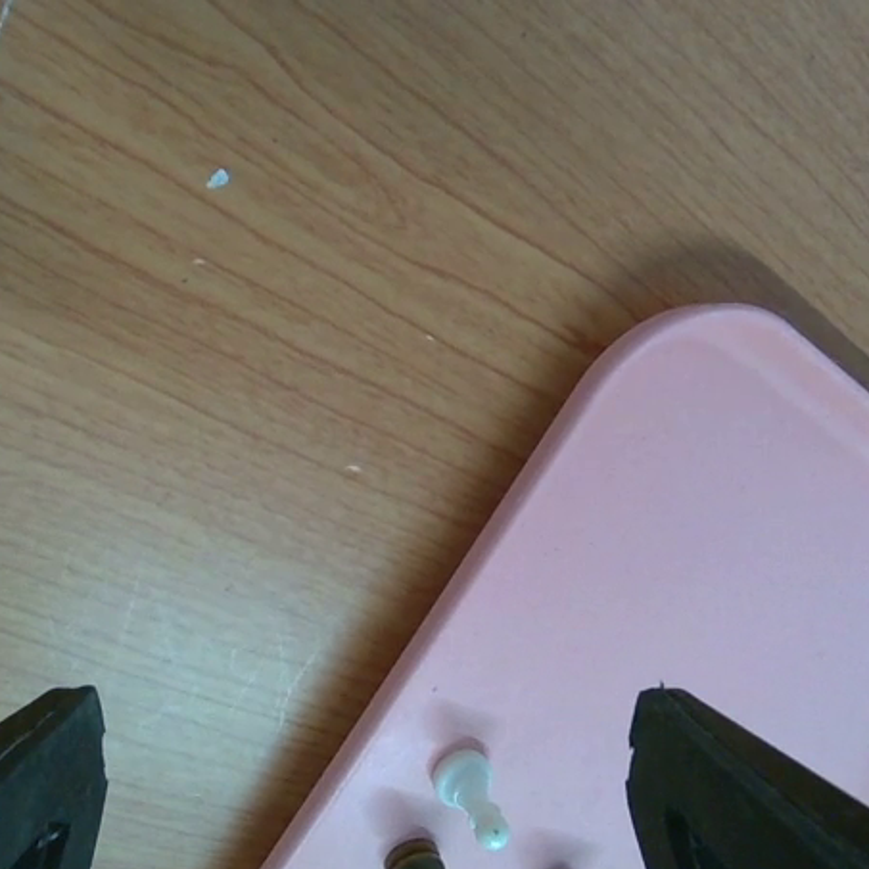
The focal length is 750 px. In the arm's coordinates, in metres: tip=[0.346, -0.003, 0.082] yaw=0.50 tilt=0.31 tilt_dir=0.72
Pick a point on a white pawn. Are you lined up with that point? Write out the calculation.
White pawn: at (461, 777)
Going straight down, the gripper lands at: (268, 516)
Gap right in the image ≈ 0.043 m
Gap up in the image ≈ -0.075 m
Image right, in the arm's axes = (cos(yaw), sin(yaw)) = (cos(0.50), sin(0.50)) = (0.878, 0.479)
Image up, in the arm's axes = (-sin(yaw), cos(yaw)) = (-0.479, 0.878)
Move = gap right * image right + gap up * image up = 0.043 * (0.878, 0.479) + (-0.075) * (-0.479, 0.878) = (0.074, -0.045) m
Target = tip + move = (0.346, -0.003) + (0.074, -0.045) = (0.420, -0.048) m
Distance to move = sqrt(0.074^2 + (-0.045)^2) = 0.087 m
Lined up (within 0.02 m)? 0.087 >= 0.02, so no
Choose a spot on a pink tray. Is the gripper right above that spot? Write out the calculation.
Pink tray: at (726, 528)
Going straight down, the gripper lands at: (268, 516)
Gap right in the image ≈ 0.117 m
Gap up in the image ≈ -0.018 m
Image right, in the arm's axes = (cos(yaw), sin(yaw)) = (cos(0.50), sin(0.50)) = (0.878, 0.479)
Image up, in the arm's axes = (-sin(yaw), cos(yaw)) = (-0.479, 0.878)
Move = gap right * image right + gap up * image up = 0.117 * (0.878, 0.479) + (-0.018) * (-0.479, 0.878) = (0.111, 0.040) m
Target = tip + move = (0.346, -0.003) + (0.111, 0.040) = (0.457, 0.037) m
Distance to move = sqrt(0.111^2 + 0.040^2) = 0.118 m
Lined up (within 0.02 m)? 0.118 >= 0.02, so no
